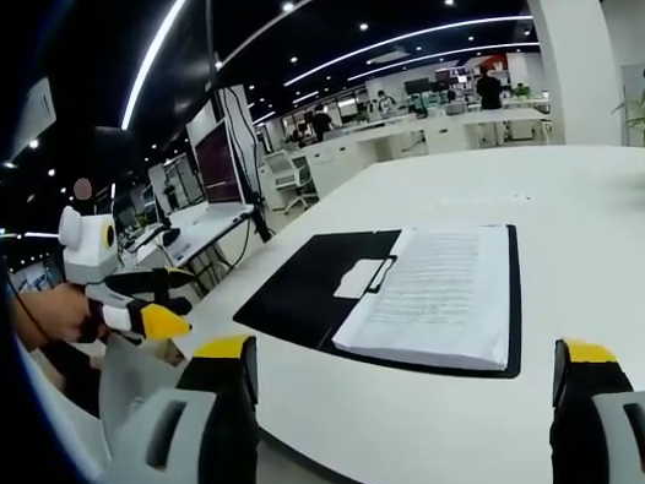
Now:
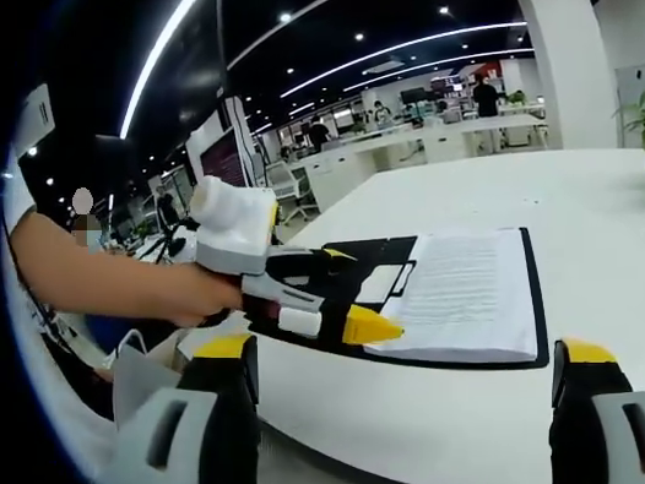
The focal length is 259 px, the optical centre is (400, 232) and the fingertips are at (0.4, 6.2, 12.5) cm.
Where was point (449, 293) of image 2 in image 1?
[423, 292]
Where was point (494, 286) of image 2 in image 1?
[470, 286]
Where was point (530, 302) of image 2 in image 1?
[507, 304]
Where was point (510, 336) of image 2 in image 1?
[478, 341]
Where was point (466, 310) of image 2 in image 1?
[437, 311]
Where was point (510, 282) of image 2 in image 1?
[488, 283]
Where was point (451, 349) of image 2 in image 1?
[416, 351]
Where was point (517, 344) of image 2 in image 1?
[484, 351]
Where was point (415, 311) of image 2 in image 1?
[386, 309]
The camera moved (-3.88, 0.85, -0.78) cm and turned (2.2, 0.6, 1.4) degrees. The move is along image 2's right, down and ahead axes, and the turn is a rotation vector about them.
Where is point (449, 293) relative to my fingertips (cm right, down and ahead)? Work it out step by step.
Match in image 1: (423, 292)
Lens distortion: small
Corrected for the turn = (423, 292) rotated by (-2.2, -0.6, -1.4) degrees = (422, 302)
Parallax in x = 422 − 449 = -27 px
Pixels from centre = 422 − 400 = 22 px
Depth = (focal length × move right − pixels from centre × move ahead) ÷ parallax = (259 × (-3.88) − 22 × (-0.78)) ÷ (-27) = (-1004.92 − (-17.16)) ÷ (-27) = -987.76 ÷ (-27) = 36.6 cm
Right of the camera ≈ 7.1 cm
Down from the camera ≈ 8.9 cm
Offset = (right, down, depth) − fingertips = (7.1, 8.9, 36.6) − (0.4, 6.2, 12.5) = (6.7, 2.7, 24.1) cm
Between the fingers? no
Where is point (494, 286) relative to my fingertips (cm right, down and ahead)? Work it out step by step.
Match in image 1: (470, 286)
Lens distortion: too large to triangulate
Depth by eye ≈ 34.7 cm
Right of the camera ≈ 13.5 cm
Down from the camera ≈ 7.7 cm
Offset = (right, down, depth) − fingertips = (13.5, 7.7, 34.7) − (0.4, 6.2, 12.5) = (13.1, 1.5, 22.2) cm
Between the fingers? no
